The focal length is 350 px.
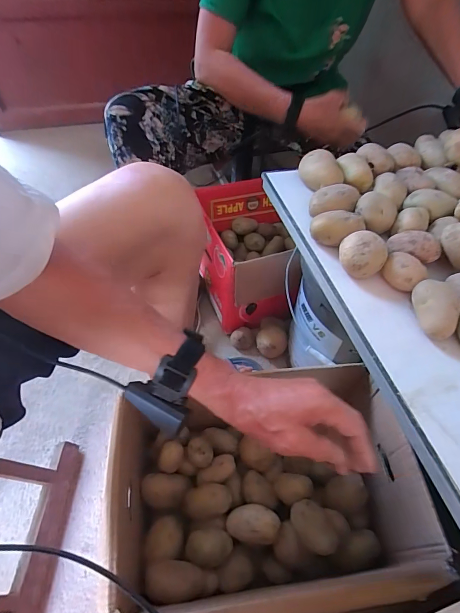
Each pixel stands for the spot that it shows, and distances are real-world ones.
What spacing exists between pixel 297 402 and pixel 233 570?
0.368 metres

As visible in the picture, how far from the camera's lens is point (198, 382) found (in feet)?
1.081

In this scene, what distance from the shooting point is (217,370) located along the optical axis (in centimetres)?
33.3

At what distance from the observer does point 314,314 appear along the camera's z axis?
24.31 inches

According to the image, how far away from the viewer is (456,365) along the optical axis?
0.389m

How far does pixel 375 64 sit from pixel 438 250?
3.209 feet

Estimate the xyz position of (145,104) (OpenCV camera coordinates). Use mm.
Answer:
(-155, -372, 650)

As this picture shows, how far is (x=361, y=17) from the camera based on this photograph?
688 millimetres

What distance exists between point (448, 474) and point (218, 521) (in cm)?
37.9

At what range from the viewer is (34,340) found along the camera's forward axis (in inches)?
17.01

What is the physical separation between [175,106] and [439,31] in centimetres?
49.9

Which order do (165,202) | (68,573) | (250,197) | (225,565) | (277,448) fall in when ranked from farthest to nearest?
(250,197) → (68,573) → (225,565) → (165,202) → (277,448)

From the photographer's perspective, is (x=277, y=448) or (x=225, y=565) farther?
(x=225, y=565)

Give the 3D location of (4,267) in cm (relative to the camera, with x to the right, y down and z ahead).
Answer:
(-15.8, -2.7, 24.8)

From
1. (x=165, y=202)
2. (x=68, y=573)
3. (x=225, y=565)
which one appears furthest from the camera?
(x=68, y=573)

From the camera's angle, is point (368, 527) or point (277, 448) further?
point (368, 527)

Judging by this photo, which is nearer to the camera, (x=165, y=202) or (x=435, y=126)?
(x=165, y=202)

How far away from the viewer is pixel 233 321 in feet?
2.724

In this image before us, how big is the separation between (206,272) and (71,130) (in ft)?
3.134

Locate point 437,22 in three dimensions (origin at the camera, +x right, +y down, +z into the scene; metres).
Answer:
(0.364, -0.499, 0.610)

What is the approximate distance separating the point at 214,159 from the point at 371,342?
62.1 centimetres

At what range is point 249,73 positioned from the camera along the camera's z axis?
61.4 centimetres

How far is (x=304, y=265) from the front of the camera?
58.1cm
